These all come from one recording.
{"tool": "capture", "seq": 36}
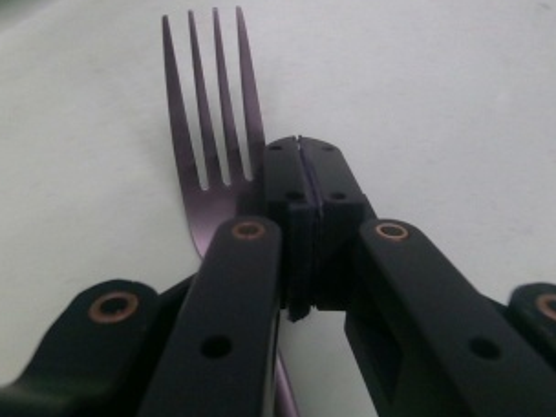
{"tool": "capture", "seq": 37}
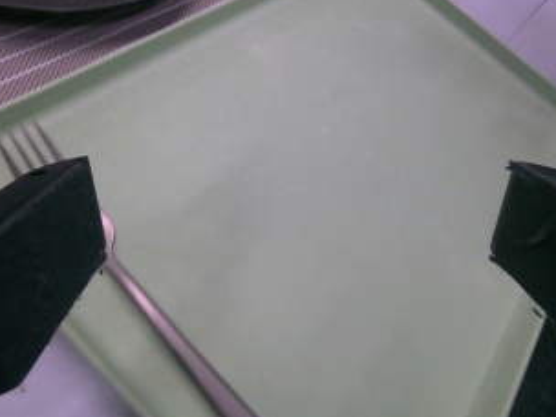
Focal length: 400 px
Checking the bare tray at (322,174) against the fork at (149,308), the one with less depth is the fork.
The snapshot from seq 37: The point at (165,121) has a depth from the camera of 21.3 cm.
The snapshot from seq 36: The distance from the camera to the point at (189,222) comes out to 9.9 cm.
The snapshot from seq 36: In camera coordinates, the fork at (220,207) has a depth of 9.5 cm.
